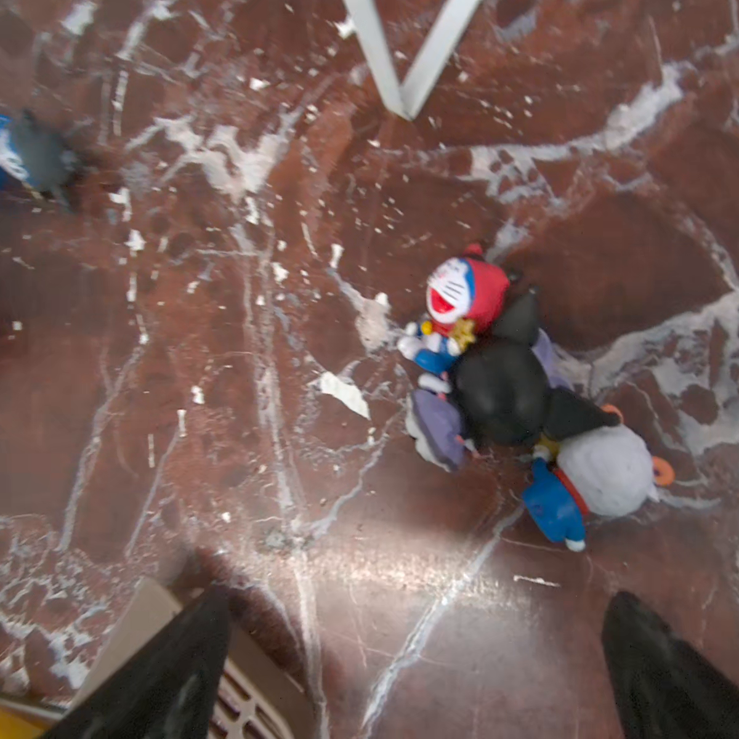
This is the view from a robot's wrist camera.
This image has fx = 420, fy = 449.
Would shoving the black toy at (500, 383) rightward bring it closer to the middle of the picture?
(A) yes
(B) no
B
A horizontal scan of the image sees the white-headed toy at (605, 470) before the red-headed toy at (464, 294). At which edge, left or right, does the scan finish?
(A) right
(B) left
B
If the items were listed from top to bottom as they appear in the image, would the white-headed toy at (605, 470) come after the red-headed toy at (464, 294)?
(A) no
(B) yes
B
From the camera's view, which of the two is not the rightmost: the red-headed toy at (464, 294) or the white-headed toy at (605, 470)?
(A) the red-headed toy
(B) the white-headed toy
A
